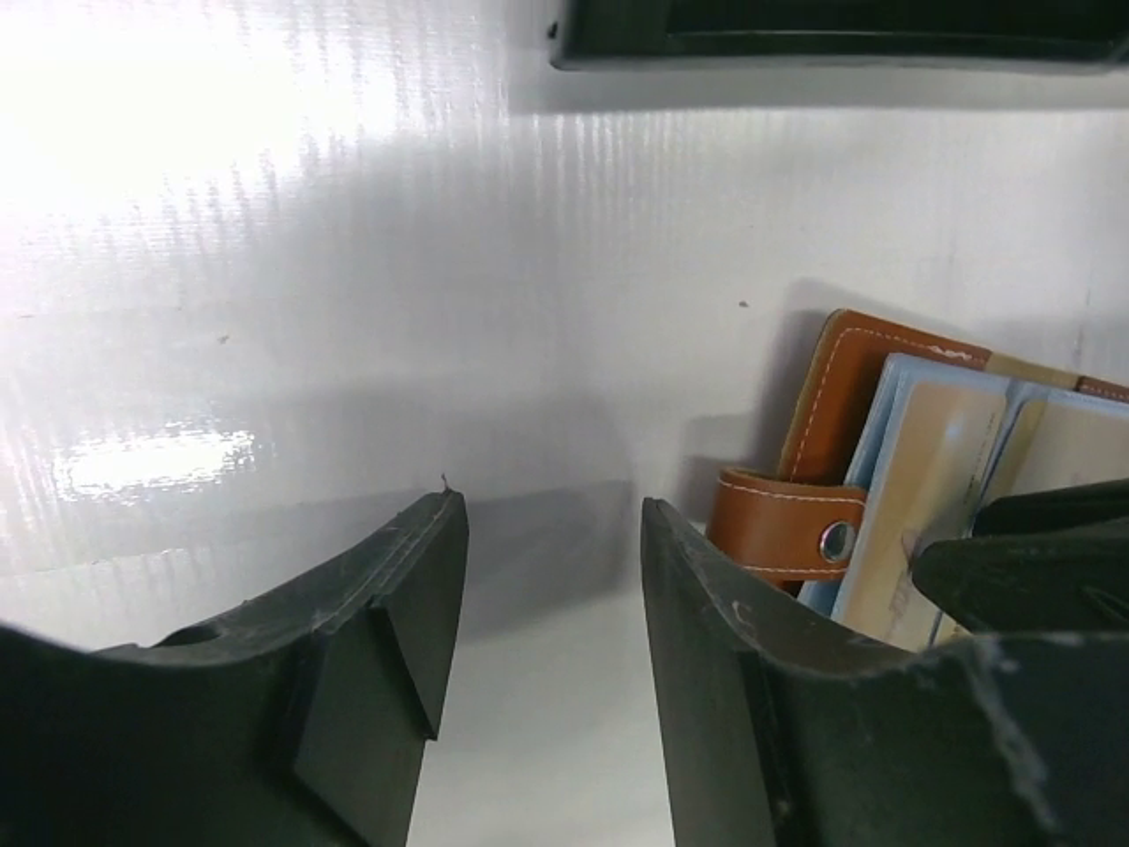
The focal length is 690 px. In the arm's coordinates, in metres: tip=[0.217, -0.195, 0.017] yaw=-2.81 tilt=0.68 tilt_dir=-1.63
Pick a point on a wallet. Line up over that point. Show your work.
Wallet: pixel (782, 524)
Where the gripper would land: (542, 493)
Gap right in the image: about 0.044 m
Gap up in the image: about -0.001 m
Image right, in the arm's axes = (cos(yaw), sin(yaw)) = (cos(-2.81), sin(-2.81)) = (-0.946, -0.326)
Image up, in the arm's axes = (-sin(yaw), cos(yaw)) = (0.326, -0.946)
Move = gap right * image right + gap up * image up = 0.044 * (-0.946, -0.326) + (-0.001) * (0.326, -0.946) = (-0.042, -0.013) m
Goal = tip + move = (0.217, -0.195) + (-0.042, -0.013) = (0.175, -0.208) m
Distance to move = sqrt((-0.042)^2 + (-0.013)^2) = 0.044 m
Lined up already (within 0.02 m)? 0.044 >= 0.02, so no
